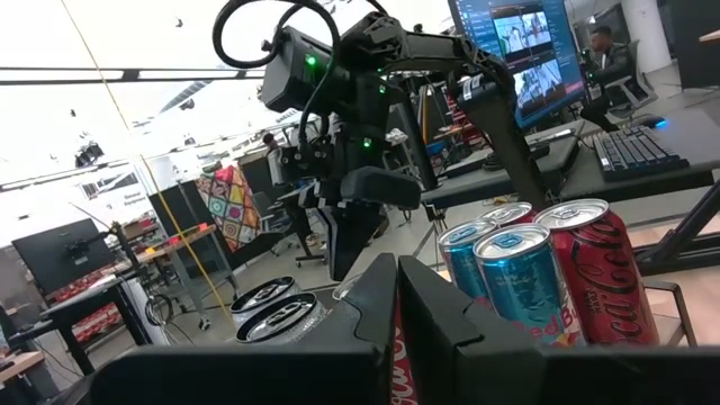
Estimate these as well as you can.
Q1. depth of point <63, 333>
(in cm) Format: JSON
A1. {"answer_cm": 251.9}

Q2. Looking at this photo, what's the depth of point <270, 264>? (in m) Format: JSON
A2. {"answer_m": 4.966}

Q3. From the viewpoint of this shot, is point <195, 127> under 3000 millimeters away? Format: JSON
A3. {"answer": false}

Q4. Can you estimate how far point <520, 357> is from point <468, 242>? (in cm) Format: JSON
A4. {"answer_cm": 24.3}

